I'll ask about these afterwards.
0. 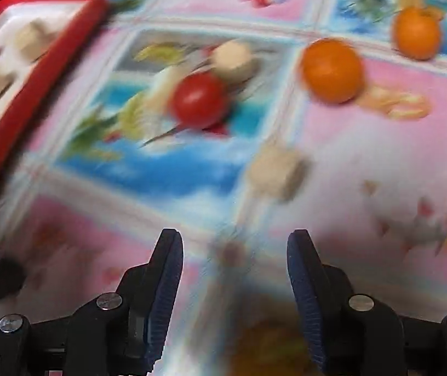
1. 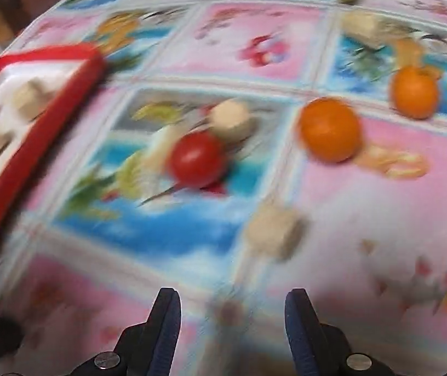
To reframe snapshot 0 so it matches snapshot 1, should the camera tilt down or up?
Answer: up
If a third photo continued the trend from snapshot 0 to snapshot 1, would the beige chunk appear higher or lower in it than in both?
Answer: lower
